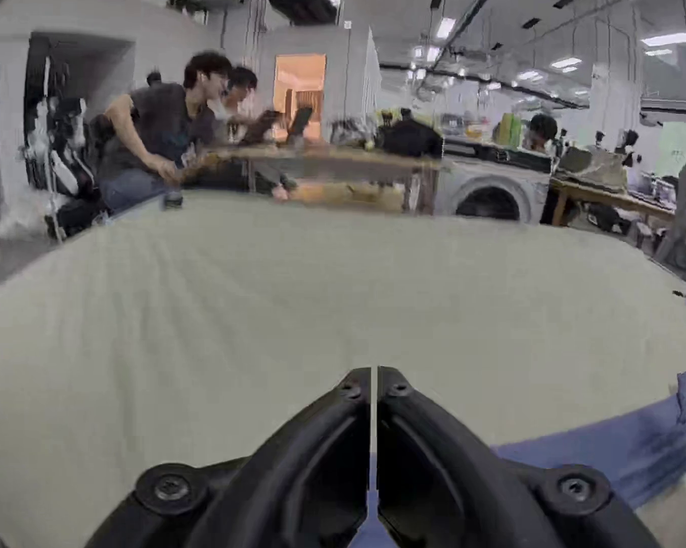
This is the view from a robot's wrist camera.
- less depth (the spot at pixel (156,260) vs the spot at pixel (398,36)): the spot at pixel (156,260)
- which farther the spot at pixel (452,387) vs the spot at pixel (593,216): the spot at pixel (593,216)
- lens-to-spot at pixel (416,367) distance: 33.9 cm
